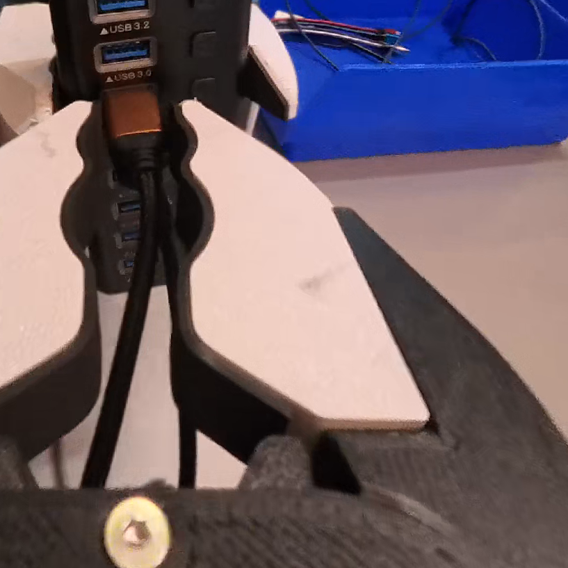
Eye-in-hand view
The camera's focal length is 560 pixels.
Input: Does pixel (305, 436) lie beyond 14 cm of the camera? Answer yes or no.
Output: No
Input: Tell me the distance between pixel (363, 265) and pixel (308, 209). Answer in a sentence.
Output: A straight line from pixel (363, 265) to pixel (308, 209) would be 1.4 cm long.
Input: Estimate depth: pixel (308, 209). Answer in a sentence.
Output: Pixel (308, 209) sits 9.8 cm from the camera.
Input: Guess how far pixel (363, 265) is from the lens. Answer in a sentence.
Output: The camera is separated from pixel (363, 265) by 9.1 cm.
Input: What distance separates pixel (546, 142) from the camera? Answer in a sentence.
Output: The estimated depth of pixel (546, 142) from the camera is 53.7 cm.
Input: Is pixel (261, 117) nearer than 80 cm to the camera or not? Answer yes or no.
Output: Yes
